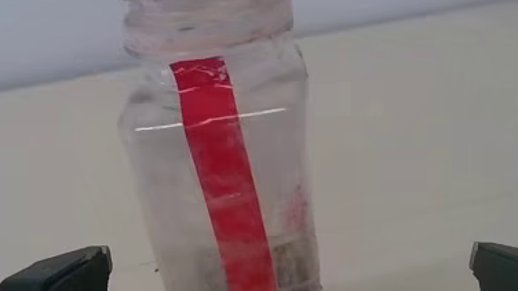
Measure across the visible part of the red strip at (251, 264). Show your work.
Real size ≈ 1.3 cm
Endpoints: (224, 270), (271, 260)
Size in the image = √((271 - 224)² + (270 - 260)²) = 48 px
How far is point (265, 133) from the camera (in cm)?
12.7
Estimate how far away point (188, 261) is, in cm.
14.7
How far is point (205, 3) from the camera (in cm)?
12.2
